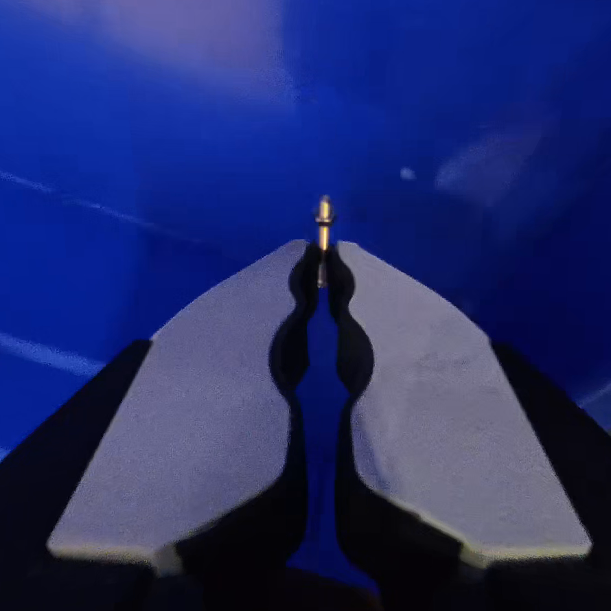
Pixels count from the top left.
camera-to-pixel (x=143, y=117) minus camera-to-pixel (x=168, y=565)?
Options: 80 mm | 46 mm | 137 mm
80 mm
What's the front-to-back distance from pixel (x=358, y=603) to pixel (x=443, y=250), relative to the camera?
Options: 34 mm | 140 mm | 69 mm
34 mm
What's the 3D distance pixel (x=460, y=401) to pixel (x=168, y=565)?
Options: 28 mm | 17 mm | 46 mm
46 mm
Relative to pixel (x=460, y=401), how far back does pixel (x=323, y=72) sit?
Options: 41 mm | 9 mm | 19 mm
41 mm
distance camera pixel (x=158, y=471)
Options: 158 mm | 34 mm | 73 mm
73 mm
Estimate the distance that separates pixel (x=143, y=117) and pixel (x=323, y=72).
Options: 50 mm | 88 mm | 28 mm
50 mm
